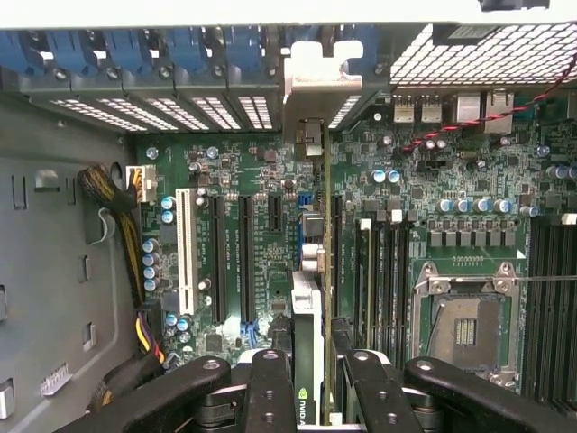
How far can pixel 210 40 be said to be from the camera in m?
0.131

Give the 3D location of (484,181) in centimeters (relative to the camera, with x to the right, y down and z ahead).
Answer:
(13.7, -2.7, 24.4)

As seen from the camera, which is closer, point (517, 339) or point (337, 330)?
point (337, 330)

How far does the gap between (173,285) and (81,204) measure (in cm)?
8.8

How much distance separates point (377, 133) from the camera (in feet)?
0.797

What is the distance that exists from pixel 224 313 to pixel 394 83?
18.5 centimetres

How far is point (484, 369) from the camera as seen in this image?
0.837ft

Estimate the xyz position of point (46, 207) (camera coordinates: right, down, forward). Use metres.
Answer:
(-0.112, -0.006, 0.163)

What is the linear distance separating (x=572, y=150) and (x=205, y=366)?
280mm

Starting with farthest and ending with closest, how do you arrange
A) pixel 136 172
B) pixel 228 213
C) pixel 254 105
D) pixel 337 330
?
pixel 228 213
pixel 136 172
pixel 254 105
pixel 337 330

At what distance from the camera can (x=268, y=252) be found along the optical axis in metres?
0.250

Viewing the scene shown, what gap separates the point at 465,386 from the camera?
8.9 centimetres

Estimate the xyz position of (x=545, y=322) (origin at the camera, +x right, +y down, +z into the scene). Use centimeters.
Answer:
(18.5, 7.3, 25.1)

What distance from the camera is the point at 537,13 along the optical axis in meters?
0.094

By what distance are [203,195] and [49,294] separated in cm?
10.6

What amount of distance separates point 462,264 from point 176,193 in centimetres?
20.4

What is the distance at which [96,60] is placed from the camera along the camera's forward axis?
13.1 centimetres

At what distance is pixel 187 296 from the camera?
24.0cm

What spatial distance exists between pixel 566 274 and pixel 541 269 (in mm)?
18

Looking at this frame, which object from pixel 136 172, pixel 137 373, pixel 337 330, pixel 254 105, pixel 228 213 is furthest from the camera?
pixel 228 213

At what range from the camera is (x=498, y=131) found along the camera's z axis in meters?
0.214

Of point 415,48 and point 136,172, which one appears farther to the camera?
point 136,172

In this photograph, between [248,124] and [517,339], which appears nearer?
[248,124]
